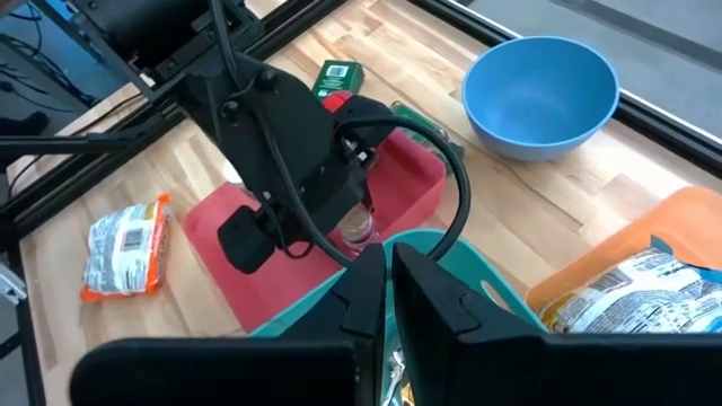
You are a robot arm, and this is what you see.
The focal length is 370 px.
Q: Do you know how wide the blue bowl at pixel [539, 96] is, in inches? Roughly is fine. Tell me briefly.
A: Around 6 in across.
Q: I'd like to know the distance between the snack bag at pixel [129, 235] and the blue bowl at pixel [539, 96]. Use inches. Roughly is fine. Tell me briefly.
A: About 21 in.
